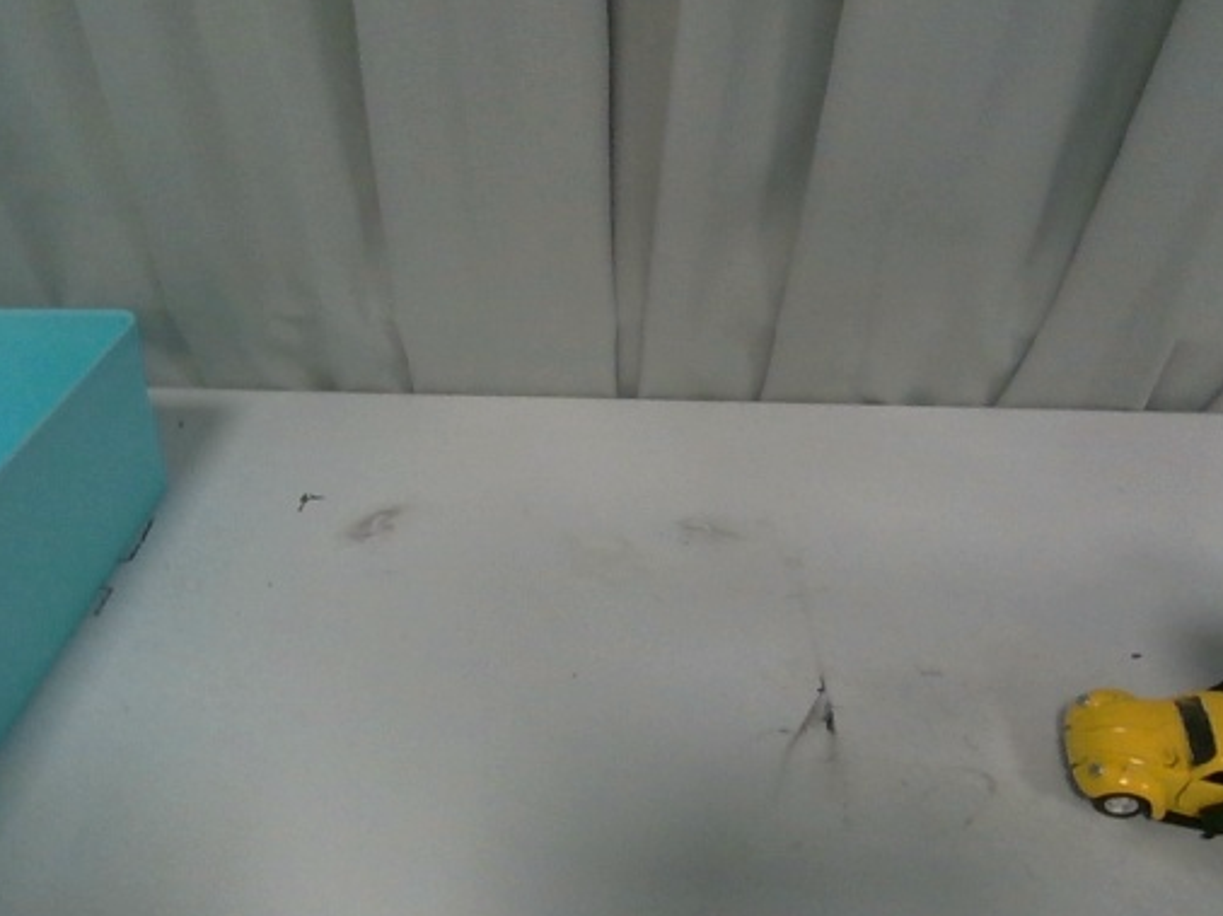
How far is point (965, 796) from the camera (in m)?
0.369
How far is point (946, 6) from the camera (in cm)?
42.2
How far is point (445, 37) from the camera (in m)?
0.436
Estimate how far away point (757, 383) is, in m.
0.588
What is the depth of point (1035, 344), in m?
0.544
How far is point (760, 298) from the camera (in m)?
0.549
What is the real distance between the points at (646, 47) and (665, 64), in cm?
1.5
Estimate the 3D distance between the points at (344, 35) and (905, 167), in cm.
28.1
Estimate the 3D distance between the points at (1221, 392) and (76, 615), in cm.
65.6
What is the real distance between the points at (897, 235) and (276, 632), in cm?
36.9
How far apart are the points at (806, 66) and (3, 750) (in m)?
0.467
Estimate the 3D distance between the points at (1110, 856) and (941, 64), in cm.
34.2
